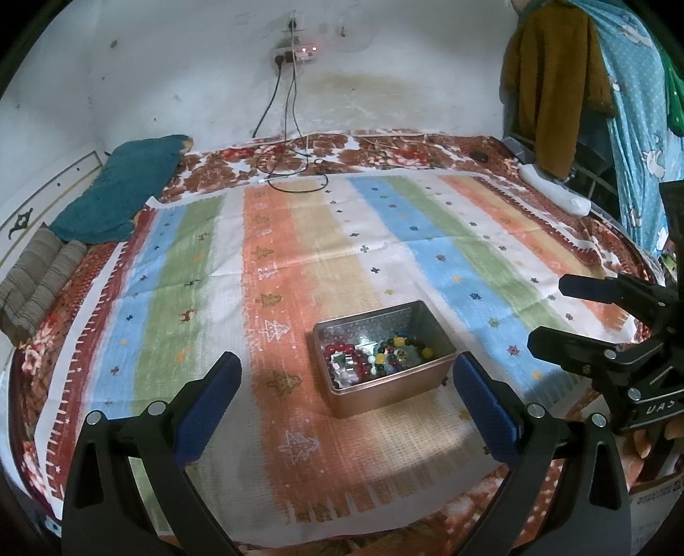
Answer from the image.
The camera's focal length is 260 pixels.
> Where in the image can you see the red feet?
Not found
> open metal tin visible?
Yes
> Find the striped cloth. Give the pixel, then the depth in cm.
[299, 255], 48.4 cm
